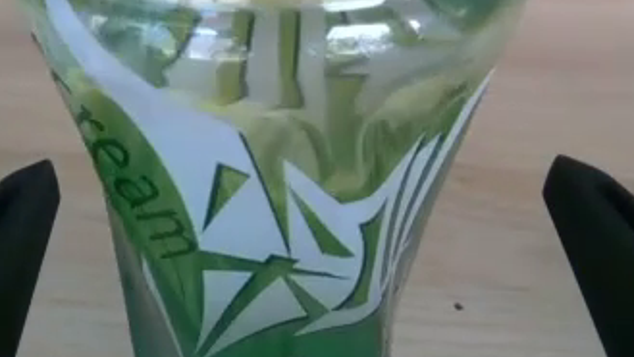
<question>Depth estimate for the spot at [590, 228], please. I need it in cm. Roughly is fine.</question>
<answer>11 cm, roughly.</answer>
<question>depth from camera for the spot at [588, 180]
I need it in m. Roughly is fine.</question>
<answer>Somewhere near 0.11 m.</answer>
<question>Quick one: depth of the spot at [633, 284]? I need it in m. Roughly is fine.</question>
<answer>Roughly 0.10 m from the viewpoint.</answer>
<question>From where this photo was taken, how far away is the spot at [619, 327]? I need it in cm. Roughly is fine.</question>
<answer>That's 10 cm.</answer>
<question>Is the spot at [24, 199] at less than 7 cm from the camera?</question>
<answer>nope</answer>
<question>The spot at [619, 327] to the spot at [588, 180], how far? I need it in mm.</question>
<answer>27 mm</answer>
